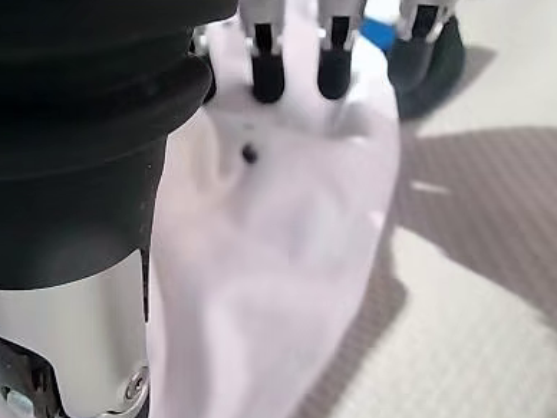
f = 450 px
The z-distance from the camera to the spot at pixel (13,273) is 0.065m.
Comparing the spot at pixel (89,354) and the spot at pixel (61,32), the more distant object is the spot at pixel (89,354).
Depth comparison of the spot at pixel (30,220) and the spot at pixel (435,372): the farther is the spot at pixel (435,372).
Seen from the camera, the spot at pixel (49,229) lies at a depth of 0.062m.
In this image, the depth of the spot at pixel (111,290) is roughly 0.074m.
